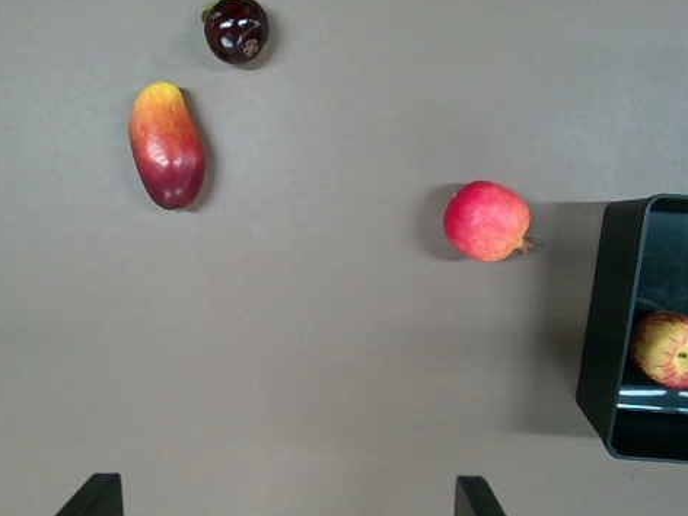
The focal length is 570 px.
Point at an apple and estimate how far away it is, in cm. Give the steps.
Location: (677, 350)
Edge pixels: (666, 387), (684, 315)
Size in the image = √((684 − 666)² + (387 − 315)²) = 74 px
Actual size ≈ 7.1 cm
Distance = focal length × actual size / size in the image = 570 × 7.1 / 74 = 54.7 cm
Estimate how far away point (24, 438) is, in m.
0.655
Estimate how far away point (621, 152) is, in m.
0.560
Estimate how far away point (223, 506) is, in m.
0.658
